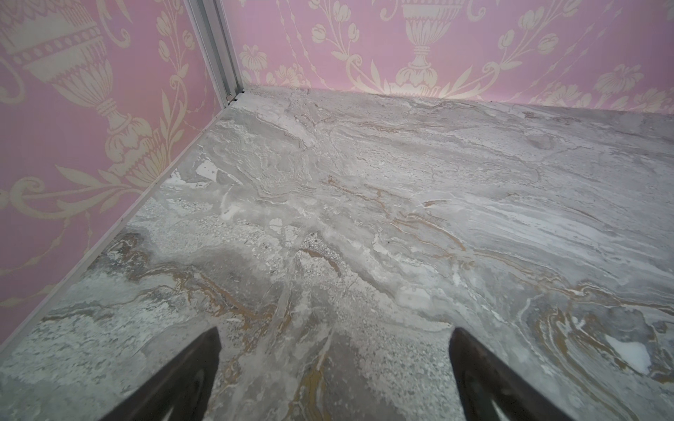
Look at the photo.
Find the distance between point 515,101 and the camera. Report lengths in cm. Approximately 37.9 centimetres
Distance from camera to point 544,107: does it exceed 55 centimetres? No
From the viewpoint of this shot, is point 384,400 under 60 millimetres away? No
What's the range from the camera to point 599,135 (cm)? Approximately 29.3 centimetres
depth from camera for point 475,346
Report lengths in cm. Approximately 7.9 centimetres
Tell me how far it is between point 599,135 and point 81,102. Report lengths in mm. Approximately 576 millimetres
